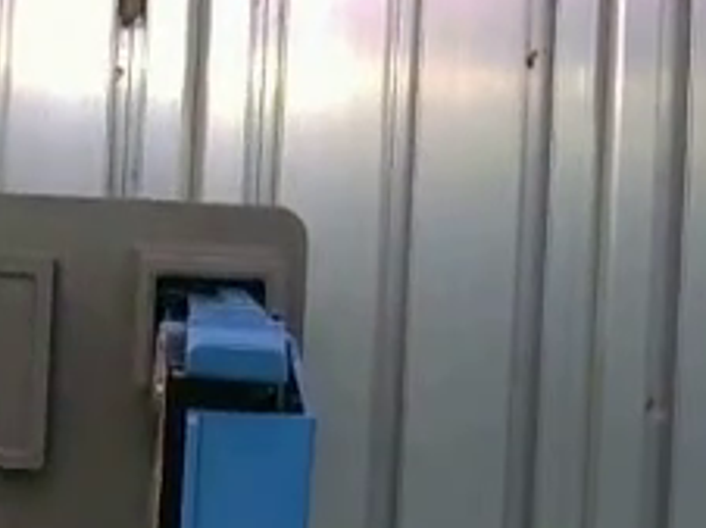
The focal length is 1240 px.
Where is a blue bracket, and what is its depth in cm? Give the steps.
Pixel: (251, 435)
Edge pixels: (185, 434), (313, 434)
Span in the image = 313 - 185 = 128 px
True span: about 2.1 cm
Distance = focal length * true span / span in the image = 1240 * 2.1 / 128 = 20.3 cm
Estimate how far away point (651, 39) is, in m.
0.363
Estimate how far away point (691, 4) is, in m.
0.364
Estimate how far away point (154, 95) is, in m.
0.362
